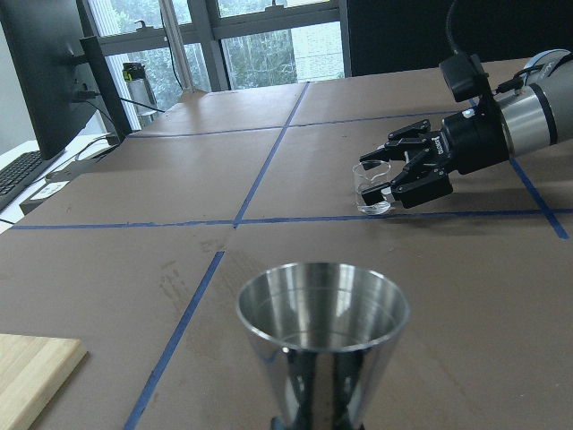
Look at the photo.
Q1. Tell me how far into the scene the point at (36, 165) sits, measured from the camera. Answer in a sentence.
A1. Relative to the camera, the point at (36, 165) sits at a depth of 1216 millimeters.

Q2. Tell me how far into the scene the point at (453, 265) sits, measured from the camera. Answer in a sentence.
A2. Relative to the camera, the point at (453, 265) sits at a depth of 445 millimeters.

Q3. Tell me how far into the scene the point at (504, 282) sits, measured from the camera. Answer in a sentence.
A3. Relative to the camera, the point at (504, 282) sits at a depth of 411 millimeters.

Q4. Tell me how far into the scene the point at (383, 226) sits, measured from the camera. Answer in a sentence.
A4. Relative to the camera, the point at (383, 226) sits at a depth of 529 millimeters.

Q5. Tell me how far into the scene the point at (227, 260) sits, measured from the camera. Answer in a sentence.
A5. Relative to the camera, the point at (227, 260) sits at a depth of 517 millimeters.

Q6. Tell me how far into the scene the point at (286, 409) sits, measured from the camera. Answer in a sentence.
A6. Relative to the camera, the point at (286, 409) sits at a depth of 218 millimeters.

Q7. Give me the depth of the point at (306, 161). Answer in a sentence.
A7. The distance between the lens and the point at (306, 161) is 746 millimeters.

